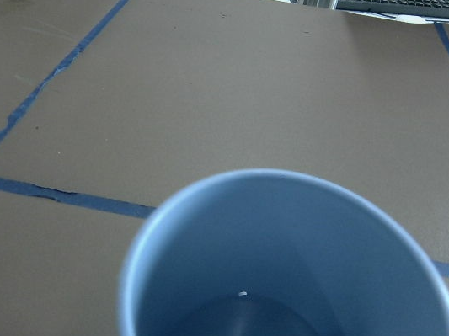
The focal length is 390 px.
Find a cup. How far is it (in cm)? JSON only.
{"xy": [262, 267], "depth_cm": 15.1}
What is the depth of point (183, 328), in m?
0.168
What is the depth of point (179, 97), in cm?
33.6
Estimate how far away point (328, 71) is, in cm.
39.9
